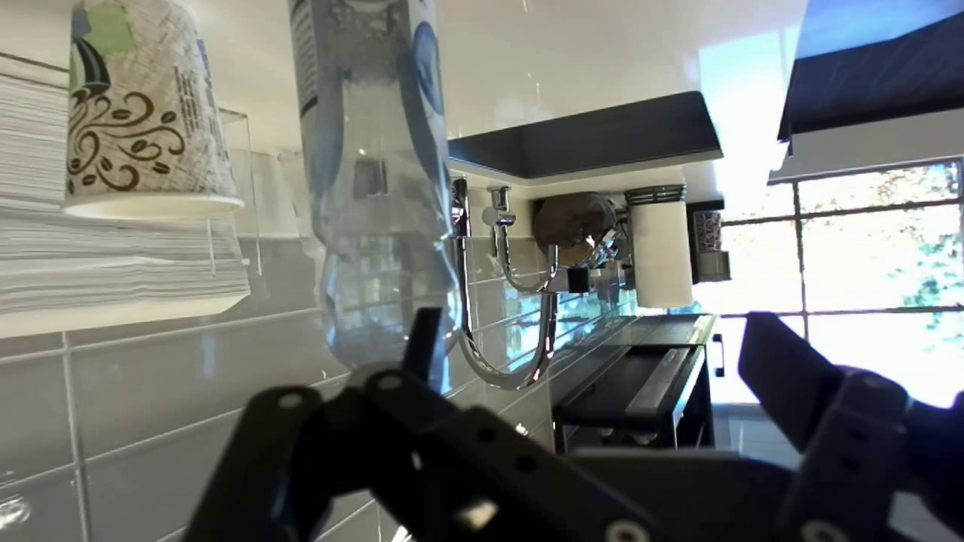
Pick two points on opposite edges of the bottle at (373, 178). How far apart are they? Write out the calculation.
Real size ≈ 5.1 cm
Opposite edges: (309, 185), (447, 172)
Size in the image = √((447 − 309)² + (185 − 172)²) = 139 px
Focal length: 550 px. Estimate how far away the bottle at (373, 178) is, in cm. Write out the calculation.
Distance = focal length × real size ÷ size in the image = 550 × 5.1 ÷ 139 = 20.2 cm
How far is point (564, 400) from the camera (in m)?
1.680
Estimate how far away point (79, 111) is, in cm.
28.2
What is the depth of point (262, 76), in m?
0.433
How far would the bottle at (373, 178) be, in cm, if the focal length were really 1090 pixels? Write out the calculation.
Distance = focal length × real size ÷ size in the image = 1090 × 5.1 ÷ 139 = 40.0 cm
